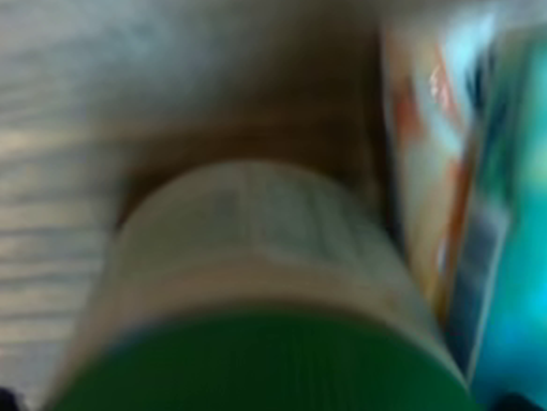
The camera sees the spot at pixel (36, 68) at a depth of 12.4 cm.
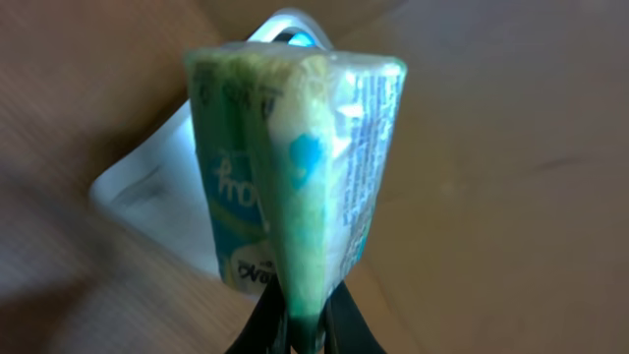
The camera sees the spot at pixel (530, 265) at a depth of 28.6 cm.
